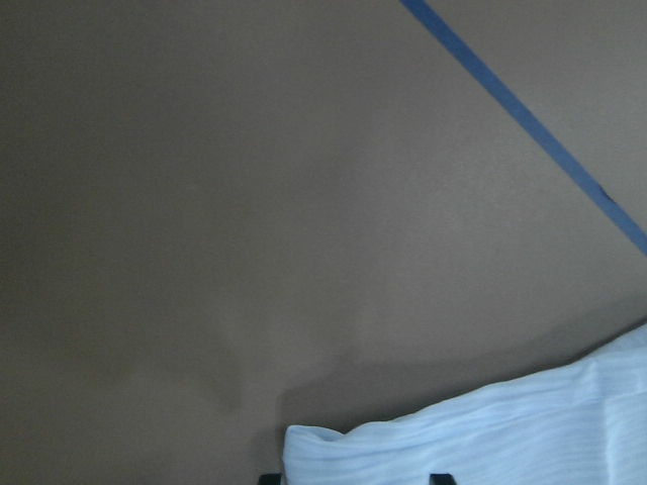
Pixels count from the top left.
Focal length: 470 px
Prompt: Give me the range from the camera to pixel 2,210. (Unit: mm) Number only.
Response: 167

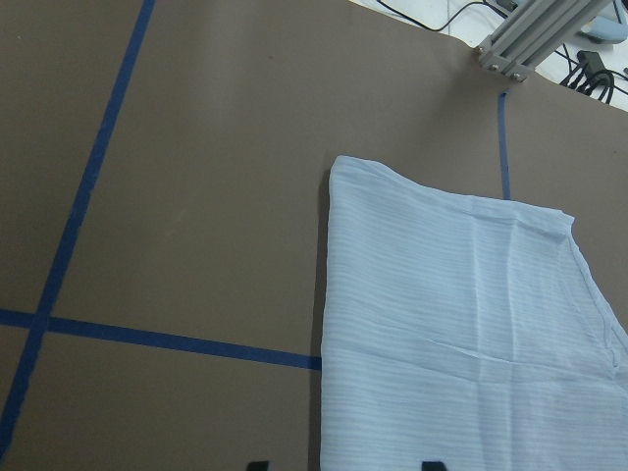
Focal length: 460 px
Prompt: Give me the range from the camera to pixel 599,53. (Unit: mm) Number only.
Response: 854

